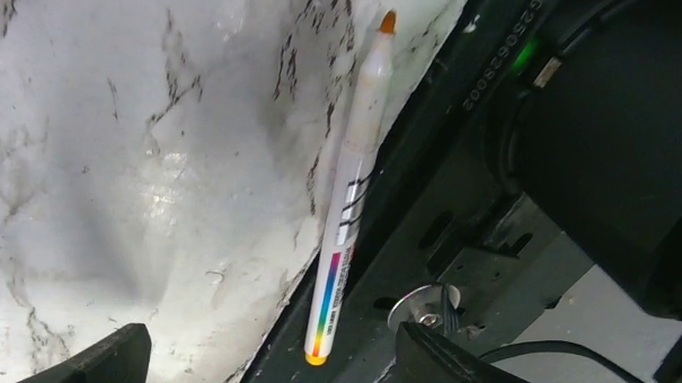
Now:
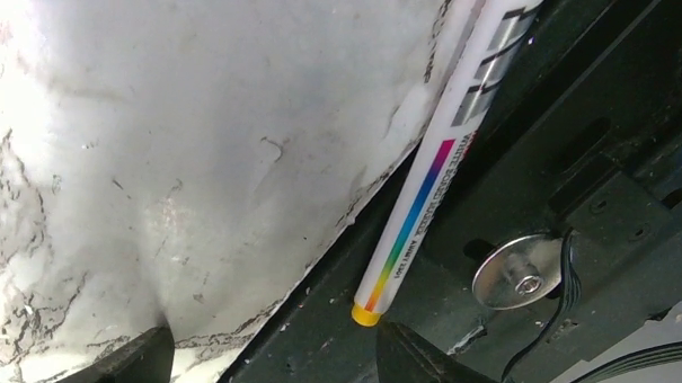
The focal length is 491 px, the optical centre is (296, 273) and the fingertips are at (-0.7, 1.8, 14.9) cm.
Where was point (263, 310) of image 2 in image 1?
[239, 367]
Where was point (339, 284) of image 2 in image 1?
[291, 339]
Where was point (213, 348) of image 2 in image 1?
out of view
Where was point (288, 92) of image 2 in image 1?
[217, 244]
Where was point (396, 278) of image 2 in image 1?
[328, 334]
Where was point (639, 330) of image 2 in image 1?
[540, 318]
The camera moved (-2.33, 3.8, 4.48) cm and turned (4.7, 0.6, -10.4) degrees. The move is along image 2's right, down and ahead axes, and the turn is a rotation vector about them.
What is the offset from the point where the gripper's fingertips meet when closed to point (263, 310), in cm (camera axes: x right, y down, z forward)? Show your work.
Same point in image 1: (239, 367)
Lens distortion: small
Without the rotation = (239, 367) rotated by (-4.7, -0.6, 10.4) degrees = (213, 397)
Disparity in y = 397 - 310 = 87 px
Pixels from centre = 397 - 273 = 124 px
Depth = (focal length × move down - pixels from centre × move ahead) / disparity = (491 × 3.8 - 124 × 4.48) / 87 = (1865.8 - 555.52) / 87 = 1310.28 / 87 = 15.1 cm
Right of the camera = (x - centre x) × depth / focal length = (263 - 296) × 15.1 / 491 = -1.0 cm
Down from the camera = (y - centre y) × depth / focal length = (310 - 273) × 15.1 / 491 = 1.1 cm
From the fingertips = (right, down, depth) - fingertips = (-1.0, 1.1, 15.1) - (-0.7, 1.8, 14.9) = (-0.3, -0.7, 0.2) cm
Is that point where the fingertips would close? maybe
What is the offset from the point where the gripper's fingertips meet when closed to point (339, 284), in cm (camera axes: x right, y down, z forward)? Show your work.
Same point in image 1: (291, 339)
Lens distortion: small
Without the rotation = (291, 339) rotated by (-4.7, -0.6, 10.4) degrees = (270, 378)
Disparity in y = 378 - 284 = 94 px
Pixels from centre = 378 - 273 = 105 px
Depth = (focal length × move down - pixels from centre × move ahead) / disparity = (491 × 3.8 - 105 × 4.48) / 94 = (1865.8 - 470.4) / 94 = 1395.4 / 94 = 14.8 cm
Right of the camera = (x - centre x) × depth / focal length = (339 - 296) × 14.8 / 491 = 1.3 cm
Down from the camera = (y - centre y) × depth / focal length = (284 - 273) × 14.8 / 491 = 0.3 cm
From the fingertips = (right, down, depth) - fingertips = (1.3, 0.3, 14.8) - (-0.7, 1.8, 14.9) = (2.0, -1.5, -0.1) cm
Is that point where the fingertips would close? maybe
